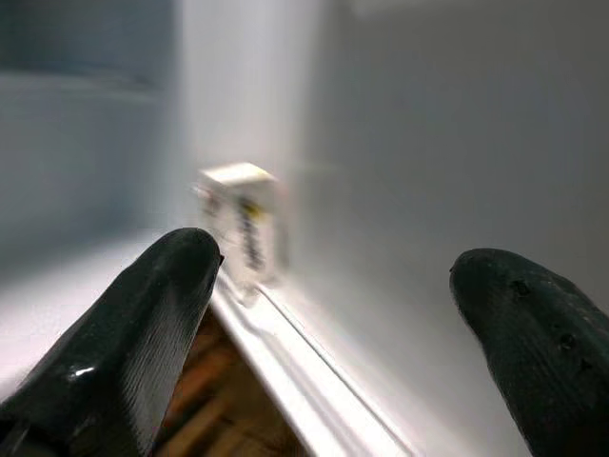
Operator: At what distance from the camera does the spot at pixel [487, 277] appear? Answer in millimetres. Leave out the unit.
Robot: 85
Operator: How far would I have to move to get from the spot at pixel [605, 335] to the spot at pixel [563, 396] in a straight line? Answer in millimetres. Leave out the unit.
Robot: 12
Operator: Is it the spot at pixel [605, 335] or the spot at pixel [469, 319] that's closer to the camera?
Robot: spot at pixel [605, 335]
Operator: Is the separation between the spot at pixel [563, 396] and the camera under 200mm? Answer yes or no.
Robot: Yes
Operator: Find the depth of the spot at pixel [77, 327]. Answer in millimetres. Leave out the unit.
Robot: 62
